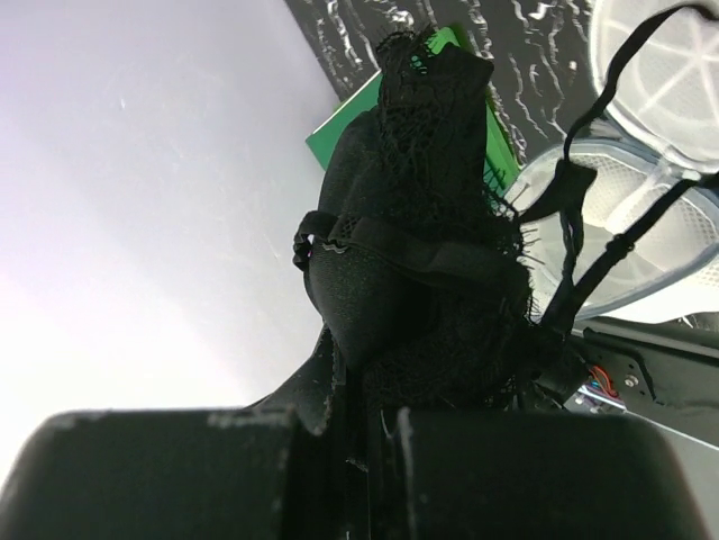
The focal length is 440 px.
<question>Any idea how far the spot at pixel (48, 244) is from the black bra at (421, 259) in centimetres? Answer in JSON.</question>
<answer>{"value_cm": 66.5}</answer>
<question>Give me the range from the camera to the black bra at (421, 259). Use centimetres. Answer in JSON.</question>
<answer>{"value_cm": 9.3}</answer>
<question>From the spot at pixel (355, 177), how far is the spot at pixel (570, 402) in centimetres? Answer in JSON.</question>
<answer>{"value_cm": 67.3}</answer>
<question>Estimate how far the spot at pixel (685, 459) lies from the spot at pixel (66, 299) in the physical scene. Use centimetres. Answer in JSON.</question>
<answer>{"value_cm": 72.3}</answer>
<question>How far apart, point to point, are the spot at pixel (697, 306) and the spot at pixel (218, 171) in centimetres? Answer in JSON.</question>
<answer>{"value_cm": 60.7}</answer>
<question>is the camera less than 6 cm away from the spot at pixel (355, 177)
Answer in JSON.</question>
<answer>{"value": false}</answer>
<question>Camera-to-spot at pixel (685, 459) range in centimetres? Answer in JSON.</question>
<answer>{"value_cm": 3.2}</answer>
